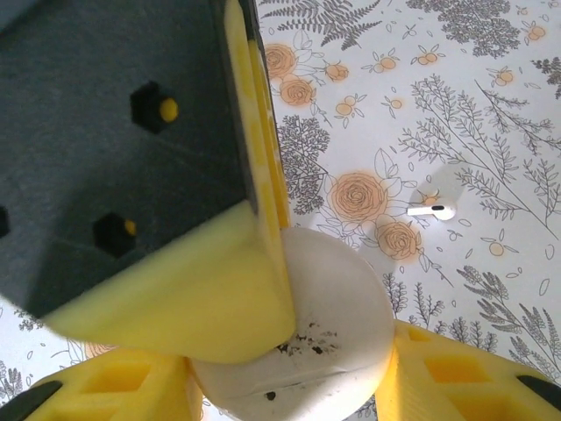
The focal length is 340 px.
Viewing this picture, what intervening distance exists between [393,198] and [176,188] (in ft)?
0.73

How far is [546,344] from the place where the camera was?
0.675 feet

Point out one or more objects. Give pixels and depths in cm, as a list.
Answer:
- white stemmed earbud [431,211]: 23.1 cm

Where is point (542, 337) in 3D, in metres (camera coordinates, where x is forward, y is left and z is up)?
(0.207, -0.159, -0.078)

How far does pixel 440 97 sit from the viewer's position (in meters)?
0.28

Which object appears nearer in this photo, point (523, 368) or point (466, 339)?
point (523, 368)

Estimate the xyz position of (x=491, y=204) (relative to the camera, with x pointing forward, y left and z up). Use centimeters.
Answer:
(24.0, -14.7, 0.4)

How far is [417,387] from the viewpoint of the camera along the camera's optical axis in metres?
0.06

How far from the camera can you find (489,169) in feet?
0.82

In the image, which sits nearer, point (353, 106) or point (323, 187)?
point (323, 187)

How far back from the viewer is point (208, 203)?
0.04m

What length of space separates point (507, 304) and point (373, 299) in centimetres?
19.3

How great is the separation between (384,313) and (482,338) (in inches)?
7.02

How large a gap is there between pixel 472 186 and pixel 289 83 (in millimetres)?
167

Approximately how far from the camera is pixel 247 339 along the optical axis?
0.07 m

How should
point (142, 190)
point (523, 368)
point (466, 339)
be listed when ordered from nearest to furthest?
1. point (142, 190)
2. point (523, 368)
3. point (466, 339)

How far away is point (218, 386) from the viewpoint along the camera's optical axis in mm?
72

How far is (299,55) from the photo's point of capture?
0.30 meters
